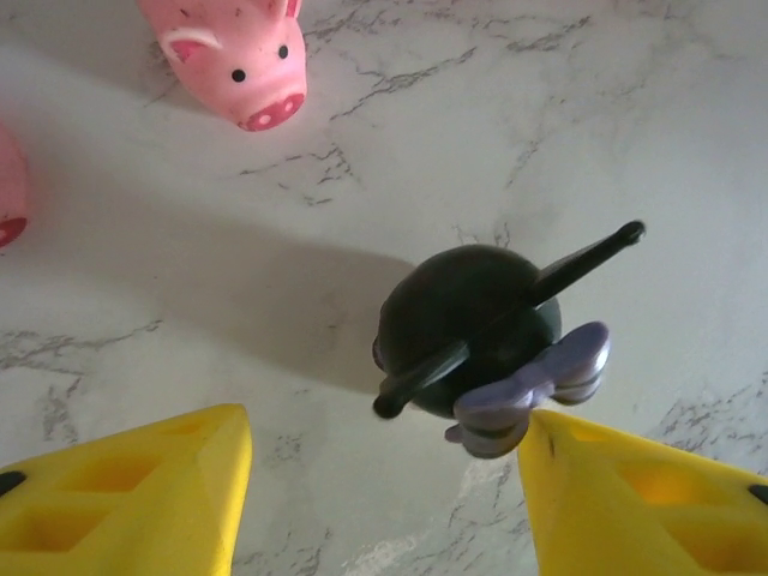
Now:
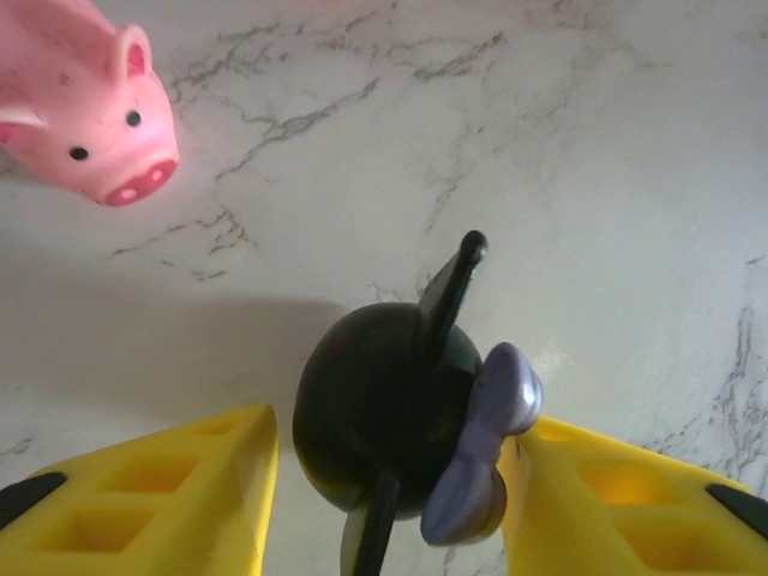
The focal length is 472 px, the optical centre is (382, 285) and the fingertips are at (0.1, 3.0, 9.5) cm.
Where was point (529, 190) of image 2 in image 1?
[603, 159]
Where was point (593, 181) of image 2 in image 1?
[663, 158]
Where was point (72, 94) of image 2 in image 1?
[243, 24]
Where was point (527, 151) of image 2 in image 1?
[603, 124]
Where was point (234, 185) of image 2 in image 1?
[345, 127]
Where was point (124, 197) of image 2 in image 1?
[260, 122]
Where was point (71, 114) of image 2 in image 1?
[240, 40]
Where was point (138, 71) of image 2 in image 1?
[290, 13]
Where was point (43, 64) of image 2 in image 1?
[224, 0]
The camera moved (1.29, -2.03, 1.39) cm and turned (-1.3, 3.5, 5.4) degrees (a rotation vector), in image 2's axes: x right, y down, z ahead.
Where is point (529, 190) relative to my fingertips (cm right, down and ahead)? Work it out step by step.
In image 1: (603, 159)
Lens distortion: small
Corrected for the turn = (603, 159) rotated by (1.3, -3.5, -5.4) degrees = (557, 132)
Parallax in y = 132 - 190 = -58 px
Pixels from centre = 132 - 285 = -153 px
Depth = (focal length * move down - pixels from centre * move ahead) / parallax = (472 * (-2.03) - (-153) * 1.39) / (-58) = (-958.16 - (-212.67)) / (-58) = -745.49 / (-58) = 12.9 cm
Right of the camera = (x - centre x) * depth / focal length = (529 - 382) * 12.9 / 472 = 4.0 cm
Down from the camera = (y - centre y) * depth / focal length = (190 - 285) * 12.9 / 472 = -2.6 cm
Offset = (right, down, depth) - fingertips = (4.0, -2.6, 12.9) - (0.1, 3.0, 9.5) = (3.9, -5.6, 3.4) cm
If I closed now, would that point be between the fingertips? no
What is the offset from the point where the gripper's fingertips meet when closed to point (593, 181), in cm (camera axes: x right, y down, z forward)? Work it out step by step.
In image 1: (663, 158)
Lens distortion: small
Corrected for the turn = (663, 158) rotated by (1.3, -3.5, -5.4) degrees = (614, 127)
Parallax in y = 127 - 181 = -54 px
Pixels from centre = 127 - 285 = -158 px
Depth = (focal length * move down - pixels from centre * move ahead) / parallax = (472 * (-2.03) - (-158) * 1.39) / (-54) = (-958.16 - (-219.62)) / (-54) = -738.54 / (-54) = 13.7 cm
Right of the camera = (x - centre x) * depth / focal length = (593 - 382) * 13.7 / 472 = 6.1 cm
Down from the camera = (y - centre y) * depth / focal length = (181 - 285) * 13.7 / 472 = -3.0 cm
Offset = (right, down, depth) - fingertips = (6.1, -3.0, 13.7) - (0.1, 3.0, 9.5) = (6.0, -6.0, 4.2) cm
If I closed now, would that point be between the fingertips? no
